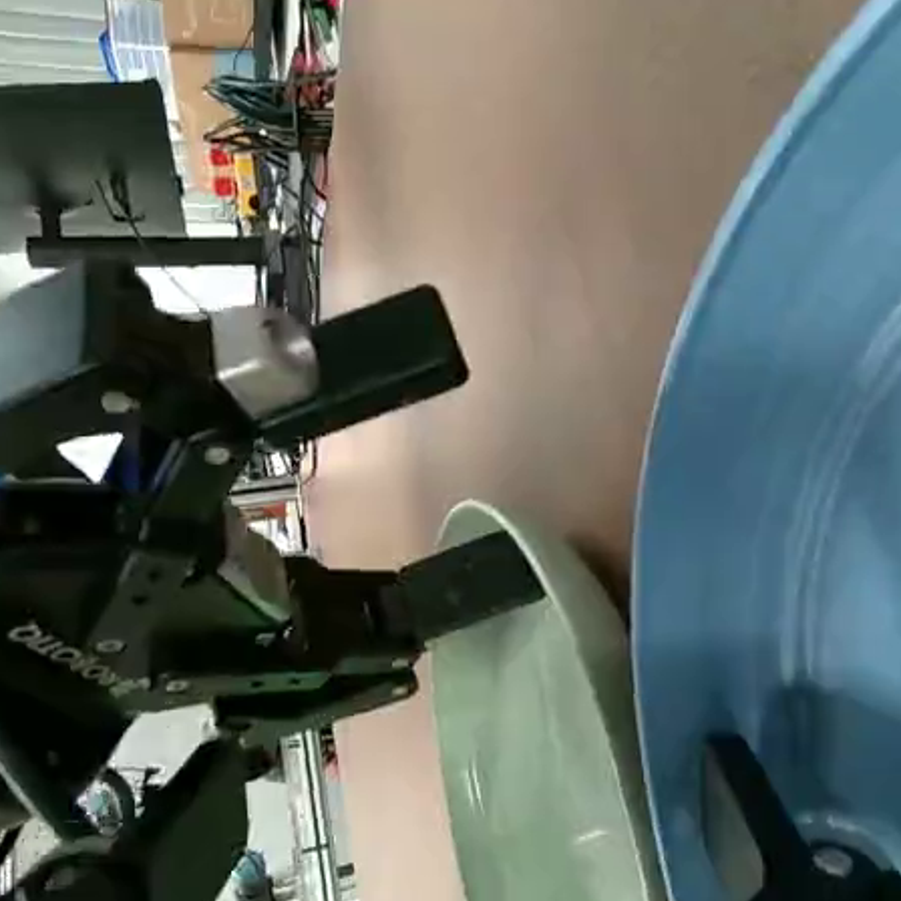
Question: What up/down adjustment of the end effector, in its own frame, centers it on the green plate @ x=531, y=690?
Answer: down: 36 mm

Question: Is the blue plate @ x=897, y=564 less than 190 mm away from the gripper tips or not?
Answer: yes

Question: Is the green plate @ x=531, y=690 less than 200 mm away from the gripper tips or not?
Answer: yes

